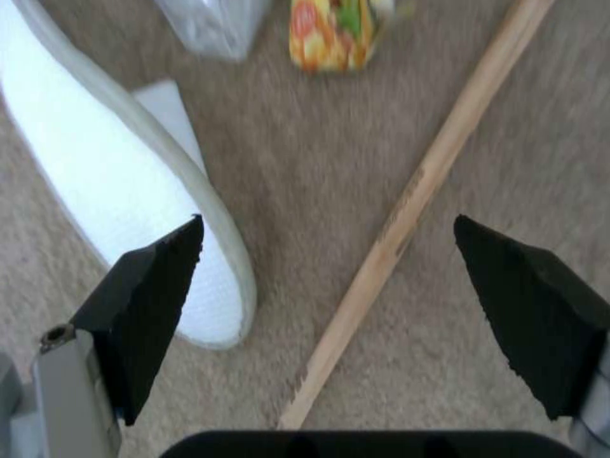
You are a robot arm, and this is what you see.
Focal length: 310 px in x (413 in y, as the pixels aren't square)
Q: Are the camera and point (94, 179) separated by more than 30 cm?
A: no
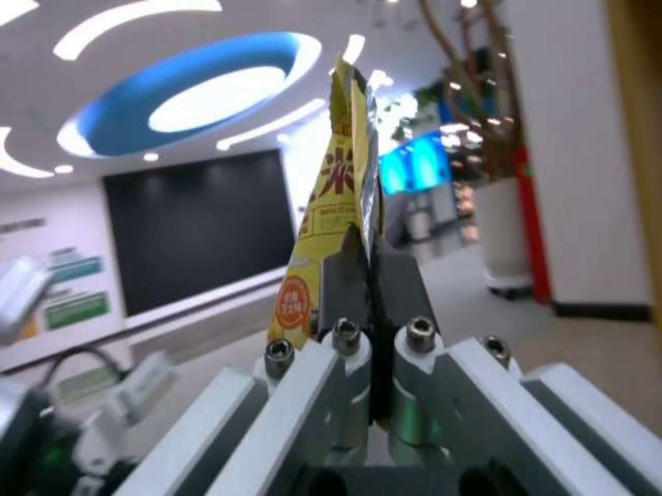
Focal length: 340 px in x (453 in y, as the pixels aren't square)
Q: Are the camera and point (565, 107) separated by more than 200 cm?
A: no
